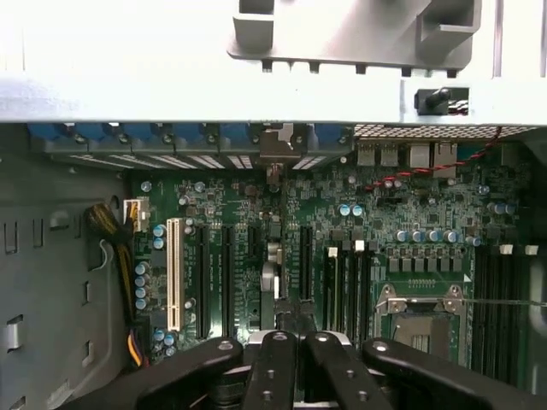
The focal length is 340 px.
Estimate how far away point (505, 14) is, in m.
0.287
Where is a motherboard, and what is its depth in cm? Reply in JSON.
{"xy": [377, 251], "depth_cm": 26.9}
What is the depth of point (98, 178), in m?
0.222
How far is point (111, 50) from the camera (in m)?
0.273
